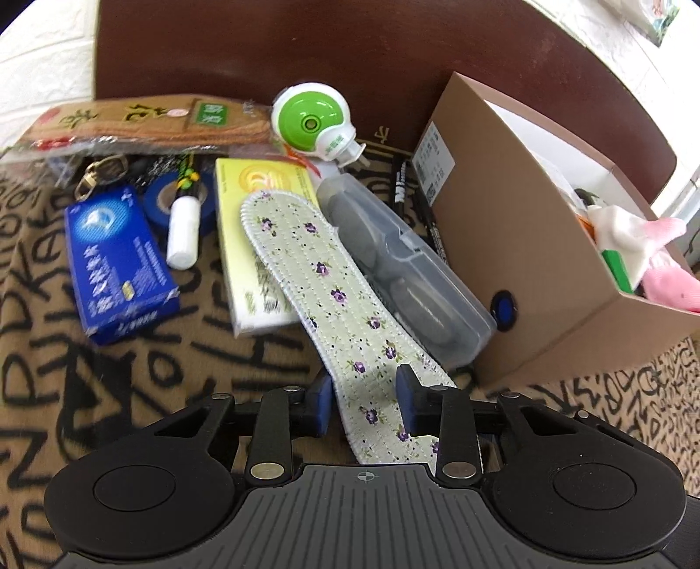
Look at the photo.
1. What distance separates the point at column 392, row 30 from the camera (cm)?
Approximately 22.7 centimeters.
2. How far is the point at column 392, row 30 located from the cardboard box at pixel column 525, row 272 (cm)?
They're about 24.9 centimeters apart.
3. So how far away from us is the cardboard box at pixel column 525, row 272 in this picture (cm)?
Roughly 17.6 centimeters.
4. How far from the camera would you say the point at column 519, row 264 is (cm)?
I'd estimate 18.1 centimeters.
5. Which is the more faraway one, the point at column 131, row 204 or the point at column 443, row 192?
The more distant is the point at column 443, row 192.
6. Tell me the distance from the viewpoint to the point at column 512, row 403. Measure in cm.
About 9.0 centimeters.
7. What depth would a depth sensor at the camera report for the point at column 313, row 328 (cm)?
Somewhere near 15.7 centimeters.
